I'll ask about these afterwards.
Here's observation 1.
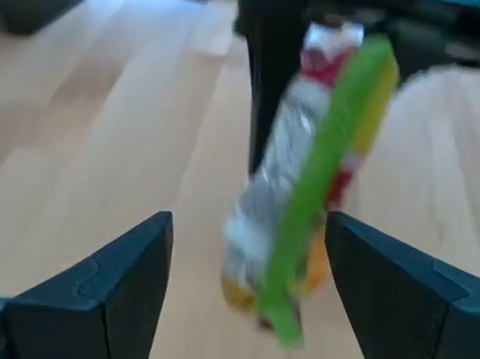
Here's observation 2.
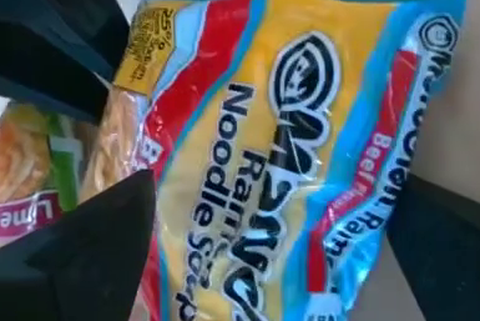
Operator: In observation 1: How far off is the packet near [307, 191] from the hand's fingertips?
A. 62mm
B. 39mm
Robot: B.
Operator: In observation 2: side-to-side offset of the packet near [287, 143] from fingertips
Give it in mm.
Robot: Right 1mm.
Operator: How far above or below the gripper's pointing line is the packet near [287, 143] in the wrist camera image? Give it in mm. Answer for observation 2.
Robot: Up 17mm.
